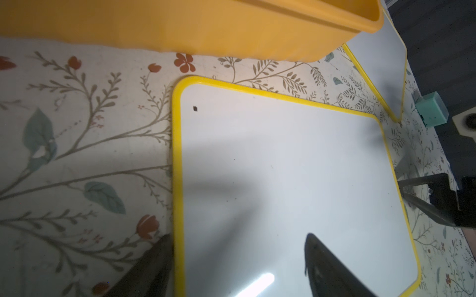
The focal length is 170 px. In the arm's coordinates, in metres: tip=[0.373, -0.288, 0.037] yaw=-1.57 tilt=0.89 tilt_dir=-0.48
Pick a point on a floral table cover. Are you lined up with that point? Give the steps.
Floral table cover: at (86, 193)
Going straight down, the gripper lands at: (222, 236)
Error right in the picture ≈ -0.076 m
Error up in the picture ≈ 0.026 m
Picture right, in the arm's axes = (cos(yaw), sin(yaw)) = (cos(-1.57), sin(-1.57)) = (0.001, -1.000)
Picture up, in the arm's axes = (-sin(yaw), cos(yaw)) = (1.000, 0.001)
Move = error right · picture right + error up · picture up = -0.076 · (0.001, -1.000) + 0.026 · (1.000, 0.001) = (0.026, 0.076) m
New position = tip + move = (0.373, -0.288) + (0.026, 0.076) = (0.399, -0.212) m
Distance to move = √(0.026² + 0.076²) = 0.080 m
Lined up (within 0.02 m)? 0.080 ≥ 0.02, so no
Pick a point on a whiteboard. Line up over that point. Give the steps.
Whiteboard: at (283, 170)
Going straight down, the gripper lands at: (222, 236)
Error right in the picture ≈ 0.058 m
Error up in the picture ≈ 0.047 m
Picture right, in the arm's axes = (cos(yaw), sin(yaw)) = (cos(-1.57), sin(-1.57)) = (0.001, -1.000)
Picture up, in the arm's axes = (-sin(yaw), cos(yaw)) = (1.000, 0.001)
Move = error right · picture right + error up · picture up = 0.058 · (0.001, -1.000) + 0.047 · (1.000, 0.001) = (0.047, -0.058) m
New position = tip + move = (0.373, -0.288) + (0.047, -0.058) = (0.420, -0.346) m
Distance to move = √(0.047² + (-0.058)²) = 0.075 m
Lined up before the move (within 0.02 m)? 0.075 ≥ 0.02, so no
